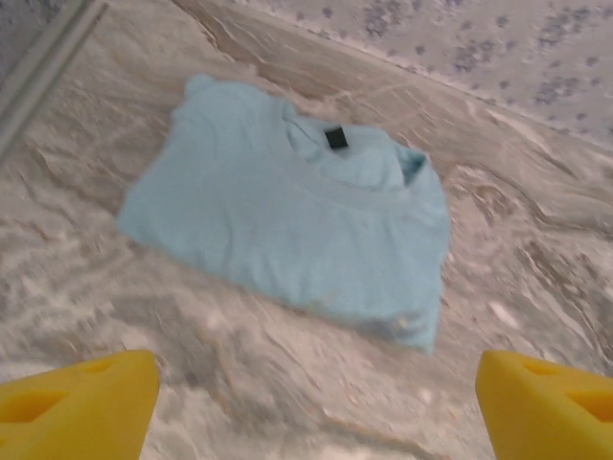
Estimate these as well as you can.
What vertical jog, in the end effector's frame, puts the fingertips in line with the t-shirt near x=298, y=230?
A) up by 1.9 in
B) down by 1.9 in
B)

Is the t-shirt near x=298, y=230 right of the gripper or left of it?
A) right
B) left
B)

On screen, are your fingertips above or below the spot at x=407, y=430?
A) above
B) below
A)

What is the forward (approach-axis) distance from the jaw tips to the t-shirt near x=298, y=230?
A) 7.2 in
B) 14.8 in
A)

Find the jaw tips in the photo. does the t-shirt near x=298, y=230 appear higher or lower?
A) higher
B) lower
A)

